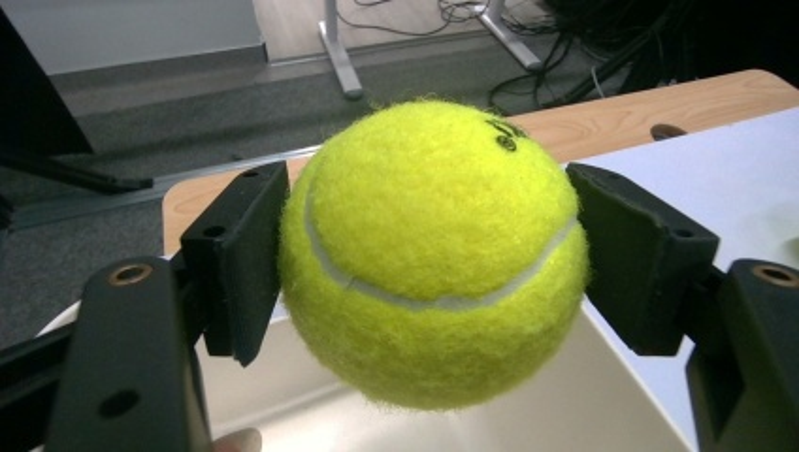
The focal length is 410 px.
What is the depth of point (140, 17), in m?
1.393
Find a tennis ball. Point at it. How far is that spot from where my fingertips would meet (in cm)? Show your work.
Where the fingertips would meet: pixel (417, 208), depth ~ 10.8 cm
Tennis ball: pixel (434, 255), depth ~ 5.9 cm
Ahead = object depth - fingertip depth = 5.9 - 10.8 = -4.9 cm
Right of the fingertips ~ 0.0 cm
Down from the fingertips ~ 0.9 cm
Straight-line distance = sqrt(ahead**2 + right**2 + down**2) = sqrt((-4.9)**2 + 0.0**2 + 0.9**2) = 5.0 cm
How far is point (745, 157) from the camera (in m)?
0.433
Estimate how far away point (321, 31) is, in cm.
176.5
